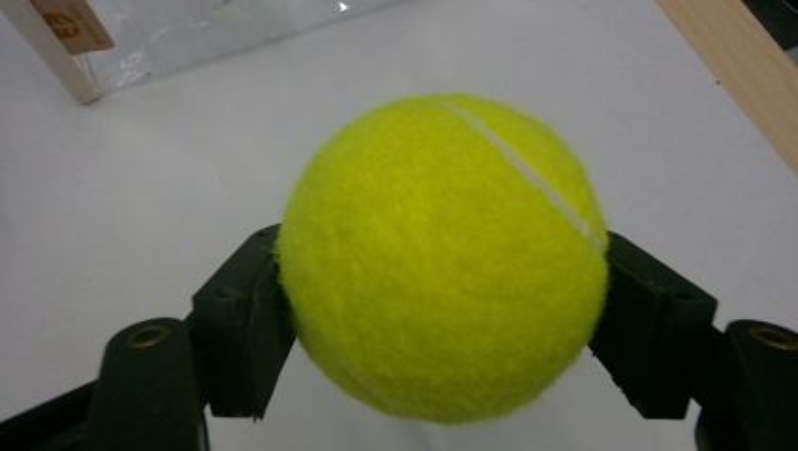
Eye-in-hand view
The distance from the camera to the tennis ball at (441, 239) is 2.5 inches.
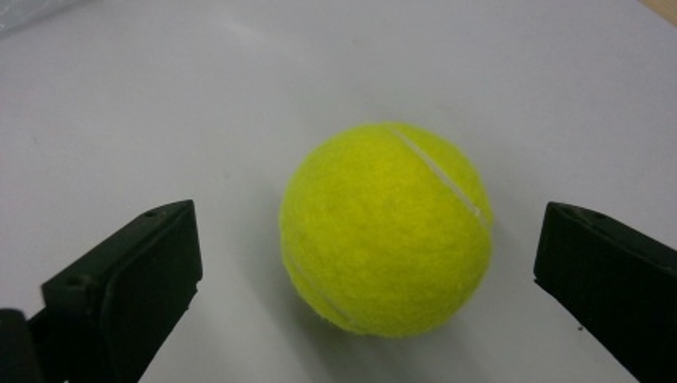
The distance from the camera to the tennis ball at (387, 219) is 3.2 inches.
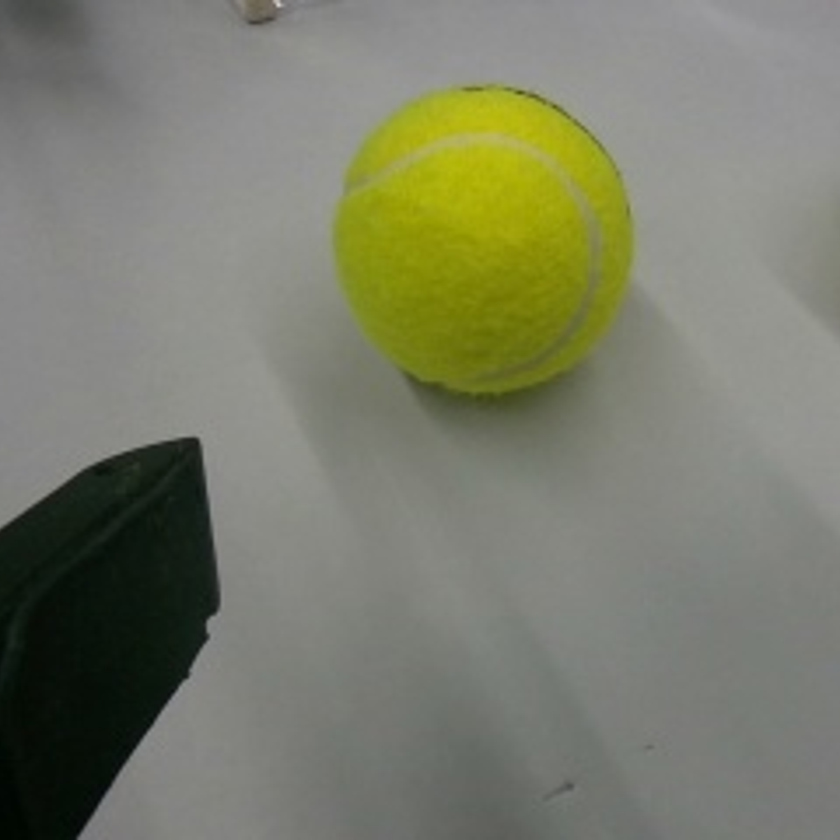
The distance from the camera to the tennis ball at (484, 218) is 5.5 inches.
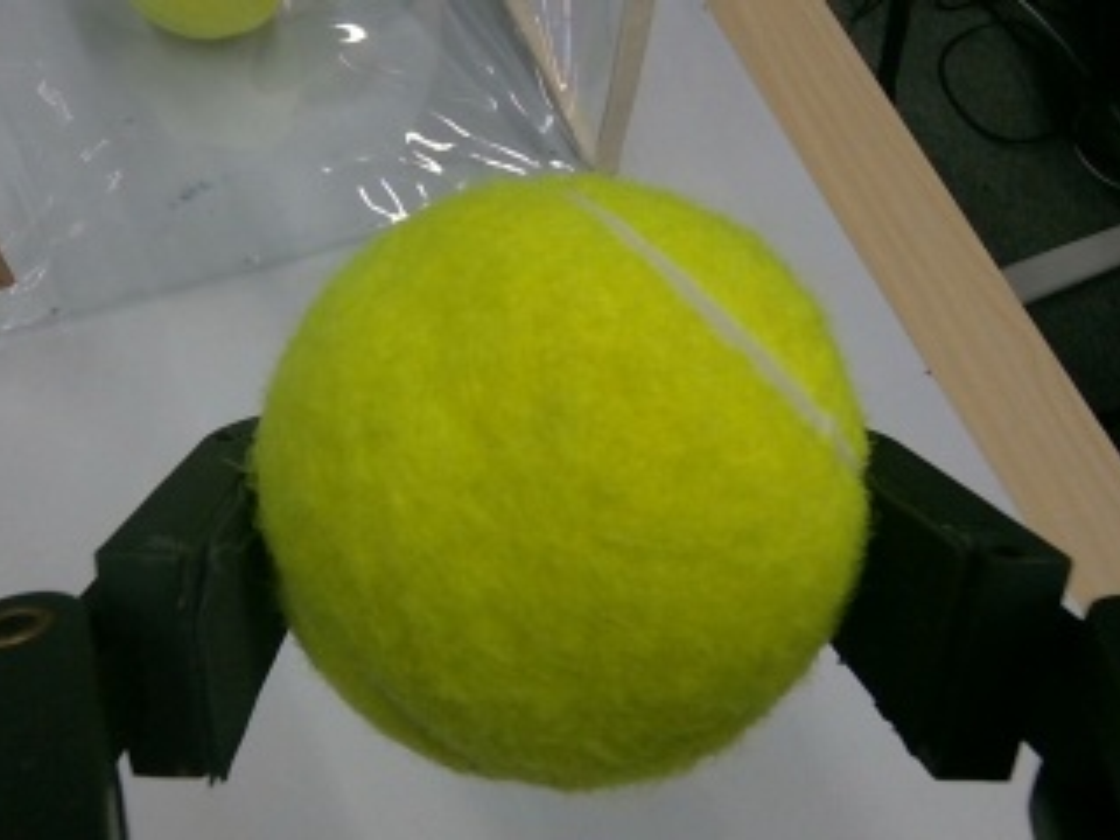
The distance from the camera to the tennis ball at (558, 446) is 2.4 inches.
